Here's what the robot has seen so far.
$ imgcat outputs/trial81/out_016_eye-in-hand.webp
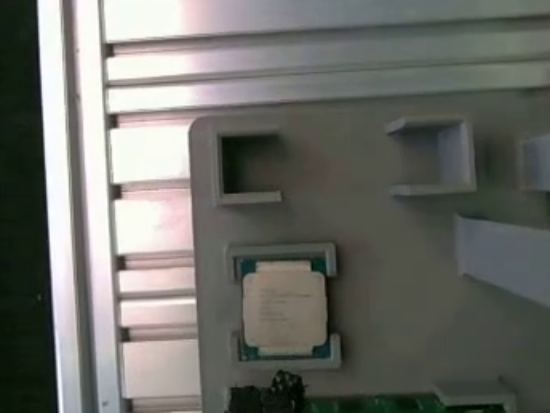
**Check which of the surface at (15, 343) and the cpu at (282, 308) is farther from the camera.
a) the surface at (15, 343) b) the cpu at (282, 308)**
a)

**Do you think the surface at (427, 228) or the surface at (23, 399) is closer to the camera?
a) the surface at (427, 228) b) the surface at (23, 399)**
a)

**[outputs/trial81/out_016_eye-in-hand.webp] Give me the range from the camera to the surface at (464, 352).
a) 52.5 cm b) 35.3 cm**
b)

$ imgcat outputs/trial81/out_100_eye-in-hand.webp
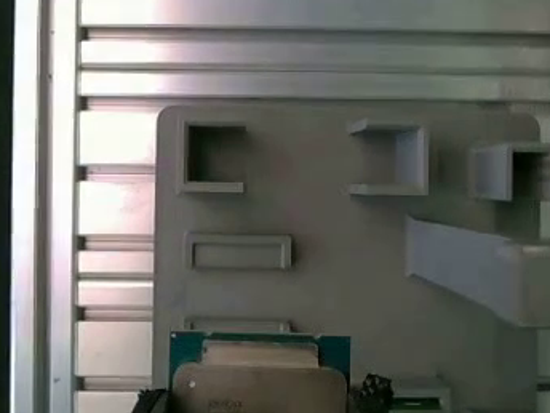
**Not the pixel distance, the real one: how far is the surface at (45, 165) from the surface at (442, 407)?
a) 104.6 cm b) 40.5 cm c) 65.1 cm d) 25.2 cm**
d)

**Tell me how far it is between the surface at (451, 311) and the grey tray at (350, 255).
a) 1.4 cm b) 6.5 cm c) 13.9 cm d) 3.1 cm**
b)

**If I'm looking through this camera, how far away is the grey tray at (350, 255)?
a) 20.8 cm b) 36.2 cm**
b)

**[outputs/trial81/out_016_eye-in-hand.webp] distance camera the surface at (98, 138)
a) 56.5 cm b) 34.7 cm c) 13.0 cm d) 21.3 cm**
b)

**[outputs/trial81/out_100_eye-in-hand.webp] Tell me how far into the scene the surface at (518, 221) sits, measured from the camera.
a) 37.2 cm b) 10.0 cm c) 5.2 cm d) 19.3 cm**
a)

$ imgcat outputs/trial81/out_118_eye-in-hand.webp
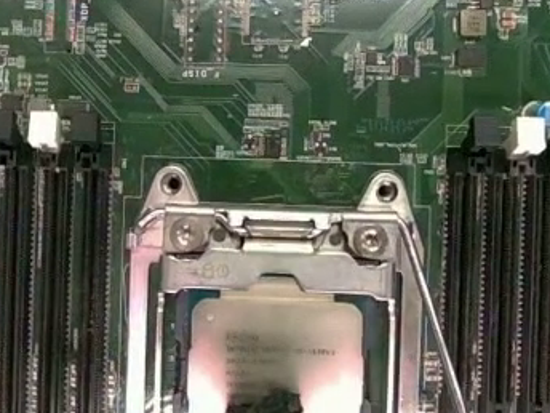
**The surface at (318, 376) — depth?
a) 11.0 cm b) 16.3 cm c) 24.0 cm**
b)

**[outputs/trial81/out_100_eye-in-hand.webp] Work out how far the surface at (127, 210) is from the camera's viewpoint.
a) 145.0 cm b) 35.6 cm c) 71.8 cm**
b)

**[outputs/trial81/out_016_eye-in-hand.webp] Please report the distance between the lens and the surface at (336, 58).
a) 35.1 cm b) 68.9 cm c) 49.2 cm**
a)

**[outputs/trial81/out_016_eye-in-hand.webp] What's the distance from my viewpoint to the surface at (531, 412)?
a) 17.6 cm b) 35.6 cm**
b)

